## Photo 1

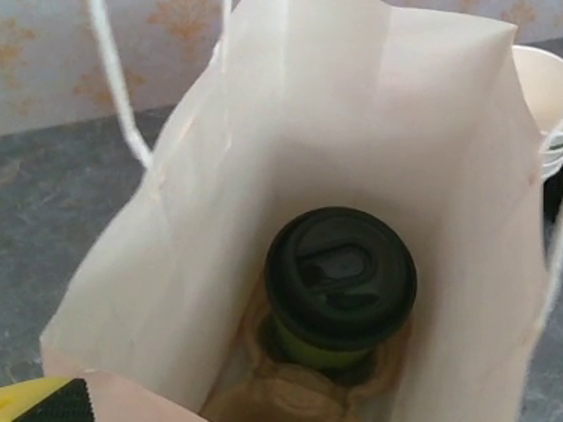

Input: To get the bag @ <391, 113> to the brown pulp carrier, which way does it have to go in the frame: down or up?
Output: down
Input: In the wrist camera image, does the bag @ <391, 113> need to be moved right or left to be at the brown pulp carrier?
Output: left
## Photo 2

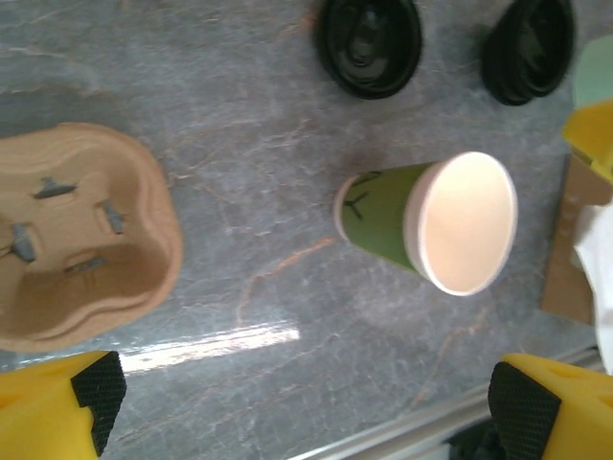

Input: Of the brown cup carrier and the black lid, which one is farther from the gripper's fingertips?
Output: the black lid
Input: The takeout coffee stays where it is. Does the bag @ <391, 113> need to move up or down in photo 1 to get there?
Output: down
